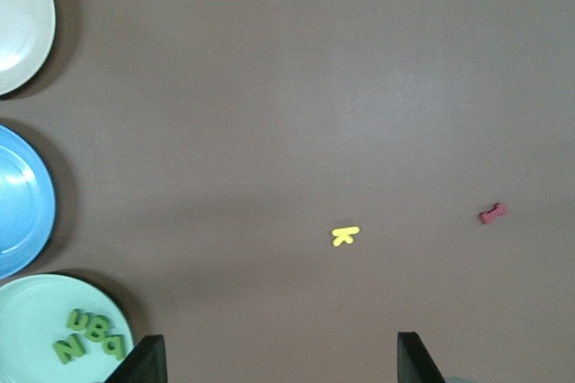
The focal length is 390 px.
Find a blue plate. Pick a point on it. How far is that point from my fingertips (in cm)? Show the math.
Where the fingertips would meet: at (282, 338), depth ≈ 16.4 cm
Blue plate: at (18, 203), depth ≈ 47.9 cm
Ahead = object depth − fingertip depth = 47.9 − 16.4 = 31.5 cm
Right of the fingertips ≈ -34.6 cm
Down from the fingertips ≈ -5.0 cm
Distance = √(ahead² + right² + down²) = √(31.5² + (-34.6)² + (-5.0)²) = 47.1 cm
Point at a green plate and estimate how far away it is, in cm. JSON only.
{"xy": [25, 377], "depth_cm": 50.0}
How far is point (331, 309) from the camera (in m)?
0.521
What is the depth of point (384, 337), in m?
0.530
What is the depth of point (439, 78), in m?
0.497
